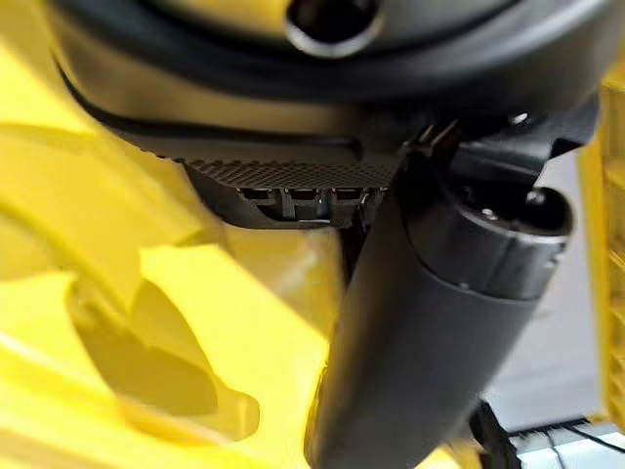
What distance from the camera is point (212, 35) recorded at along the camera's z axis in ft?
0.154

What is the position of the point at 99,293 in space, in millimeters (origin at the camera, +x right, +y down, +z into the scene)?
(-85, 18, 110)

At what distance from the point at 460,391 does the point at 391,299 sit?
0.104 ft

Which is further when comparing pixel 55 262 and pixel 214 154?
pixel 55 262

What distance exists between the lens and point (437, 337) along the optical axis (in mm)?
70

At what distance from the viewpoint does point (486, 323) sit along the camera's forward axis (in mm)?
66

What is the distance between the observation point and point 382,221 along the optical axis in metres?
0.069

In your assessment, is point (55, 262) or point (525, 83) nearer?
point (525, 83)

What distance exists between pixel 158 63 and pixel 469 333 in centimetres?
8.1

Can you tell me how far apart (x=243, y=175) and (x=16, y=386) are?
115 mm

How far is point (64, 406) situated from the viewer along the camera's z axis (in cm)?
11.1

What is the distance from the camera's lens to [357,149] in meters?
0.062

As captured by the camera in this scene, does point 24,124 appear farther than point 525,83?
Yes

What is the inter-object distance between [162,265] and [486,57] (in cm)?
12.8

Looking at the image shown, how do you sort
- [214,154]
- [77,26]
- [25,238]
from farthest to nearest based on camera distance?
[25,238] > [214,154] > [77,26]

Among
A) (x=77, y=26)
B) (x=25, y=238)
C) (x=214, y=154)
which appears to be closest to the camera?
(x=77, y=26)

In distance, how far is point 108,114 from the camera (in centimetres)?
6.1

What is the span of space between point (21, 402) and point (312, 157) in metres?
0.137

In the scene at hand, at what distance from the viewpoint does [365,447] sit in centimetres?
9.7

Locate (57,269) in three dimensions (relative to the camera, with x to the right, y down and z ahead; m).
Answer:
(-0.094, 0.008, 0.102)

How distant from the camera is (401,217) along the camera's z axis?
0.064m

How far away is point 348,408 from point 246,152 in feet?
0.264

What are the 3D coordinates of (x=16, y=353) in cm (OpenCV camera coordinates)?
(-10.9, 3.7, 10.1)
